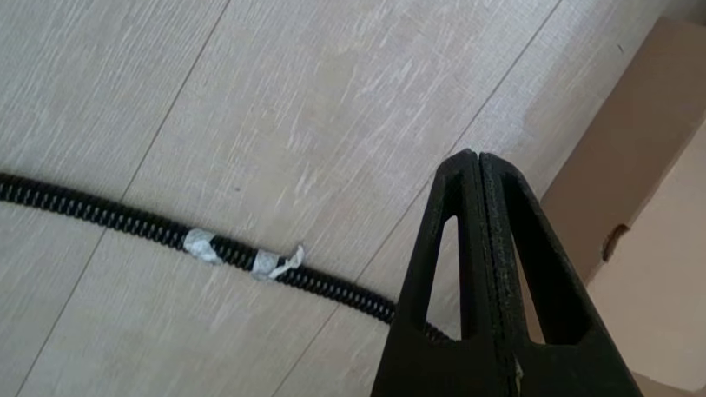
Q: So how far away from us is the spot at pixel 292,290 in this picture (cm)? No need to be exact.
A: 53
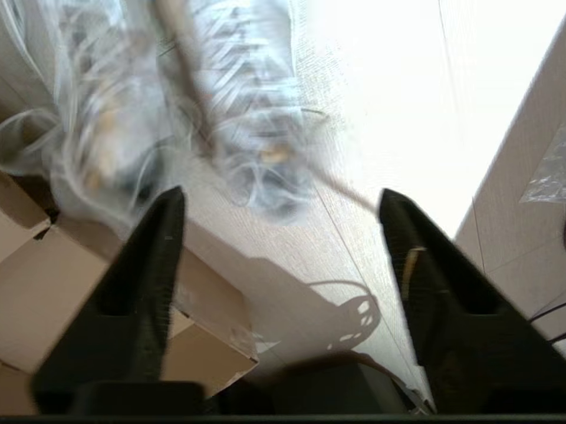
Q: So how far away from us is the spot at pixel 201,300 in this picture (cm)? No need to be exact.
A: 43
